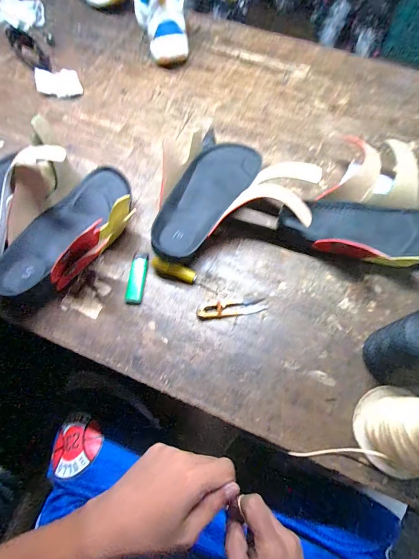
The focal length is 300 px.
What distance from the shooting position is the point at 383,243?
1.622 ft

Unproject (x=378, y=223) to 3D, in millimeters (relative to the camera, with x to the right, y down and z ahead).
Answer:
(285, -94, 508)

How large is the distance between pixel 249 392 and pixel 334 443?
0.12 meters

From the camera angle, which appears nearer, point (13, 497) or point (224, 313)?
point (224, 313)

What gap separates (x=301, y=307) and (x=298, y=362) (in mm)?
84

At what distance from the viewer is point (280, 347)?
0.43m

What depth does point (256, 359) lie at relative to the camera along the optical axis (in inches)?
16.58

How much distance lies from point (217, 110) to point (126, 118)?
7.44 inches

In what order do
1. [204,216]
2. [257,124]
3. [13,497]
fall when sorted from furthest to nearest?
[13,497] → [257,124] → [204,216]

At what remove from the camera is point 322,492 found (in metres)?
0.51

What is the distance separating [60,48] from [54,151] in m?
0.48

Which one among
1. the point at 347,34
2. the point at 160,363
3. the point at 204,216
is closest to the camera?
the point at 160,363

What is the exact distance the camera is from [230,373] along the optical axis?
412mm

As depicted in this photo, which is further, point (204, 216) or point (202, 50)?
point (202, 50)

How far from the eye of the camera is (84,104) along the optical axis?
617mm

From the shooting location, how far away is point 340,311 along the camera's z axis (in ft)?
1.49

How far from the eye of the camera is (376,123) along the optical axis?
62.3cm

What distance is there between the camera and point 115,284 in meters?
0.47

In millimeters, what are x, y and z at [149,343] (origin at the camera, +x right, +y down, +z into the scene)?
(-85, 90, 425)

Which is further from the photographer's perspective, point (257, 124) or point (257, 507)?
point (257, 124)

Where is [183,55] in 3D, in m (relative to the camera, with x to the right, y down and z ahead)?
(-0.058, -0.503, 0.676)

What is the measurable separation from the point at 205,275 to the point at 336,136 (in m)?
0.41

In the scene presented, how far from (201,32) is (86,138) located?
415 mm
